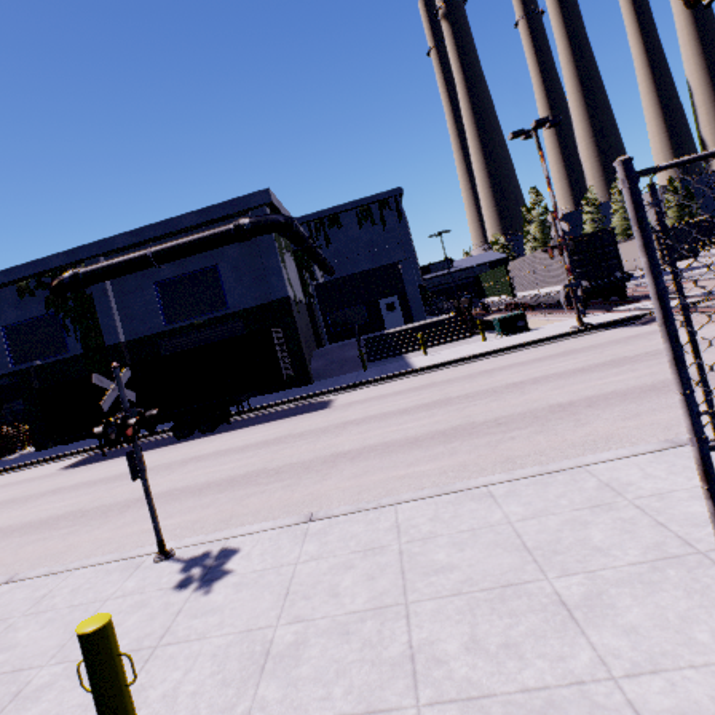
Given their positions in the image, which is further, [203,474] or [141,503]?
[203,474]

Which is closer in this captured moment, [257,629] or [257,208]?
[257,629]

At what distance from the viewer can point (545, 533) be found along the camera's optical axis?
5632mm

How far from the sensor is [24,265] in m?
26.7

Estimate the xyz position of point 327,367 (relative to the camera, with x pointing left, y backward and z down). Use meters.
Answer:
(1.92, -30.57, 0.54)

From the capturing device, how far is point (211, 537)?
7.63m

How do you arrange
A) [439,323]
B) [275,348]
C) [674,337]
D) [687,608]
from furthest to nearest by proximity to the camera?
[439,323], [275,348], [687,608], [674,337]

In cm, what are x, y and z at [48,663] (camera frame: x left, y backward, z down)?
(320, -508, 315)

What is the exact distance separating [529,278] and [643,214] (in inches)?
1395

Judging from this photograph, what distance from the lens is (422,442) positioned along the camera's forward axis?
1137cm

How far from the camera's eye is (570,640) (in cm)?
398

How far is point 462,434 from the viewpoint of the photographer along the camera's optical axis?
1127cm

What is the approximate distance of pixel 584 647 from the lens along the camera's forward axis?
389 centimetres

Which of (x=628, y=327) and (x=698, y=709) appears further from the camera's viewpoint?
(x=628, y=327)

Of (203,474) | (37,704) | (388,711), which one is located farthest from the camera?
(203,474)

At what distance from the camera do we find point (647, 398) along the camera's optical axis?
1081 cm

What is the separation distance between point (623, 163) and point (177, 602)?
5.98m

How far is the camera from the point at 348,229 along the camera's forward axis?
5677 cm

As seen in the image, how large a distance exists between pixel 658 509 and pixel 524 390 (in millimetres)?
8800

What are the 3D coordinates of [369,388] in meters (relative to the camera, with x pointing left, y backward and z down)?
(-0.39, -22.20, 1.27)

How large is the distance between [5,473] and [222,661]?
82.0 feet

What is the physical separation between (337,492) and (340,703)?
556 cm

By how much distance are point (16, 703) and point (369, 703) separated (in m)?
3.39
